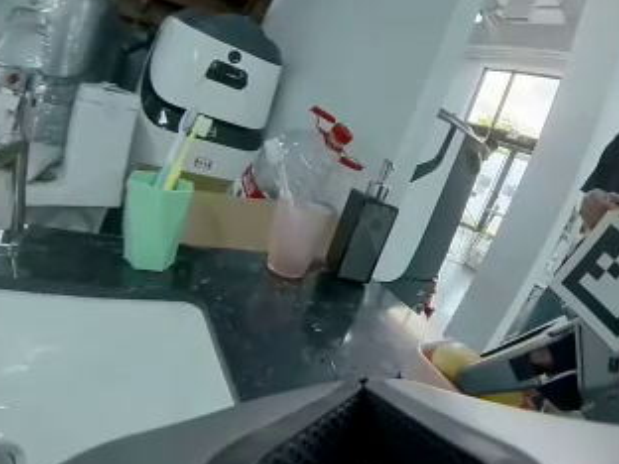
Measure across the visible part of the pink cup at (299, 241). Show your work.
True size ≈ 6.9 cm
Opposite edges: (270, 236), (320, 246)
Apparent size = √((320 - 270)² + (246 - 236)²) = 51 px
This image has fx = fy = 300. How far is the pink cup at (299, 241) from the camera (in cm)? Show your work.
Depth = focal length × true size / apparent size = 300 × 6.9 / 51 = 40.6 cm
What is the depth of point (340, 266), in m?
0.438
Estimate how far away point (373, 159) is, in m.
0.857
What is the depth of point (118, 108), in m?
0.657
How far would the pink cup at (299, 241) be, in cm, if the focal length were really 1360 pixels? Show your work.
Depth = focal length × true size / apparent size = 1360 × 6.9 / 51 = 184.0 cm
